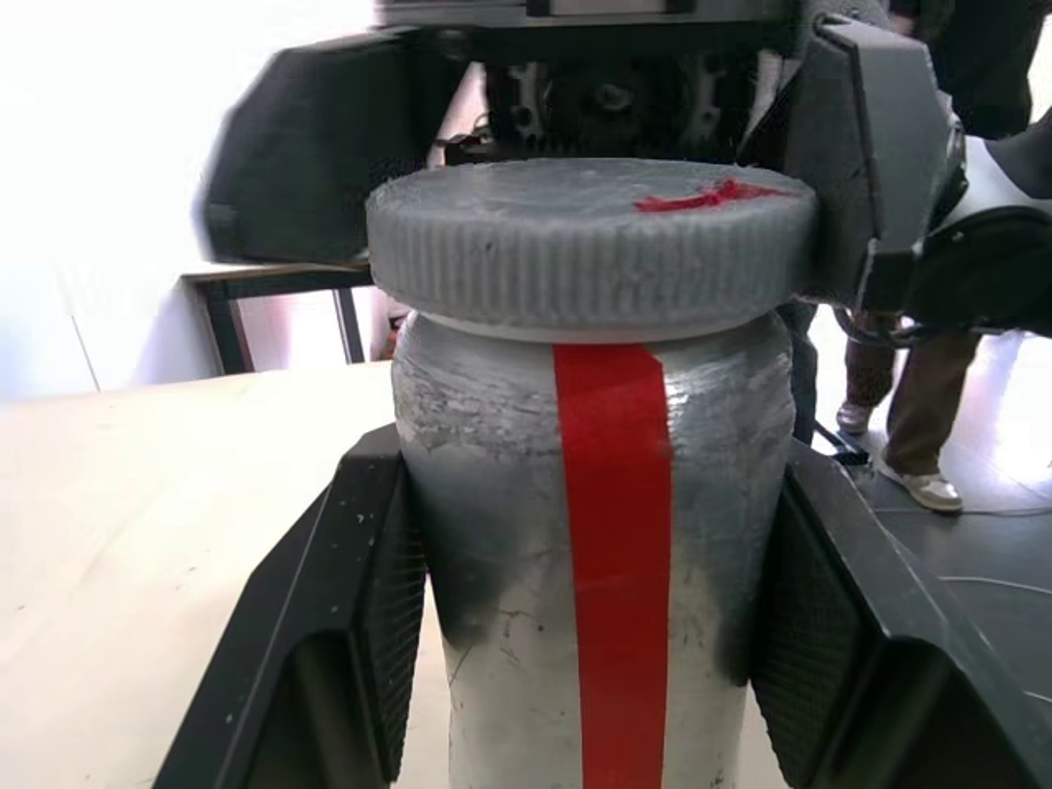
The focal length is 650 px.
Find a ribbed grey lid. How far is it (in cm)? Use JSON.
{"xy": [576, 245], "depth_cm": 5.5}
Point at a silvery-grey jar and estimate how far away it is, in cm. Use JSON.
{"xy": [612, 543], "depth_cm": 6.4}
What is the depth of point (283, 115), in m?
0.08
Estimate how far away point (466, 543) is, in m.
0.07
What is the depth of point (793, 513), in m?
0.07
